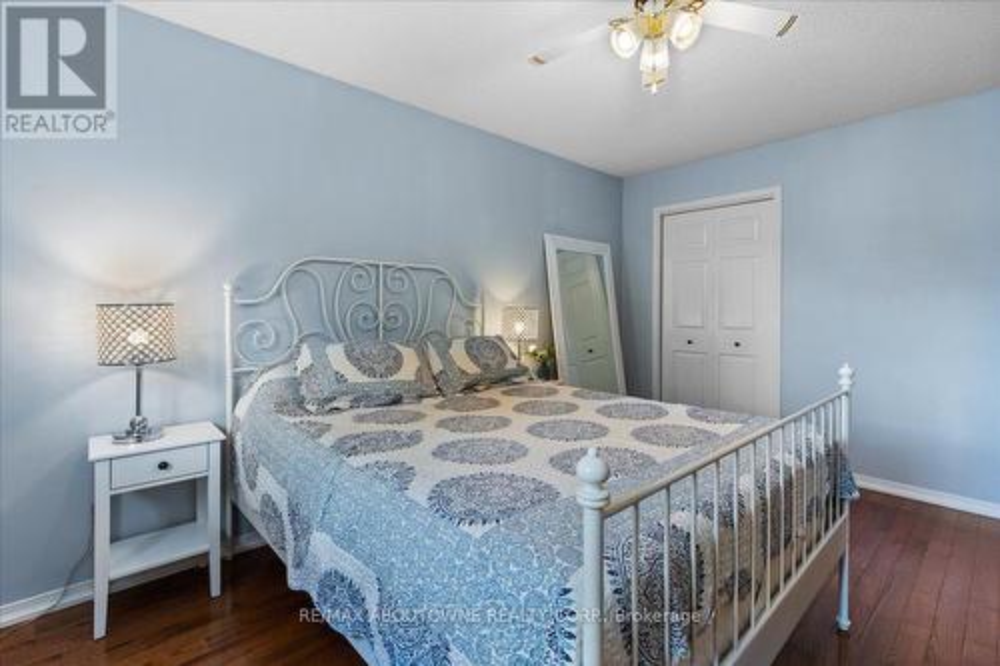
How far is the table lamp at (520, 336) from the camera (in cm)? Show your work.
Edges: (521, 305), (521, 360)
Actual size ≈ 39.6 cm
Size in pixels = 360 − 305 = 55 px
Focal length ≈ 480 px
Depth = focal length × actual size ÷ size in pixels = 480 × 39.6 ÷ 55 = 345.6 cm
